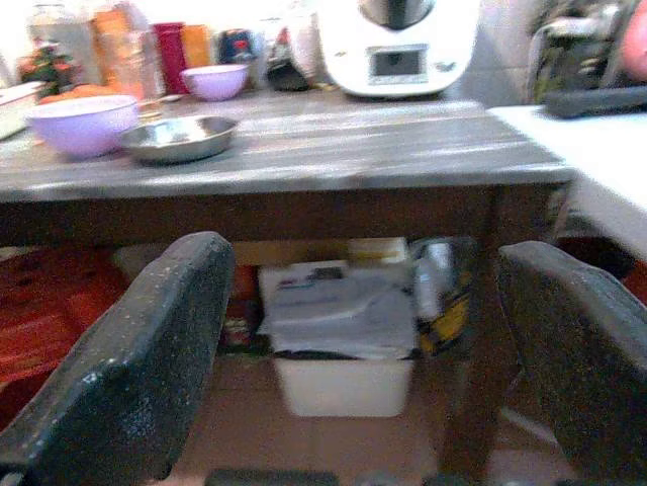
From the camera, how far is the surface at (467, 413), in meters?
0.652
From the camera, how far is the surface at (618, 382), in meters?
0.061
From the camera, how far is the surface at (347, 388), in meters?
0.937
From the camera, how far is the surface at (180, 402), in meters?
0.072
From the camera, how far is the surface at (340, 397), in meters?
0.956
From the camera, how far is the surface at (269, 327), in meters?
0.900
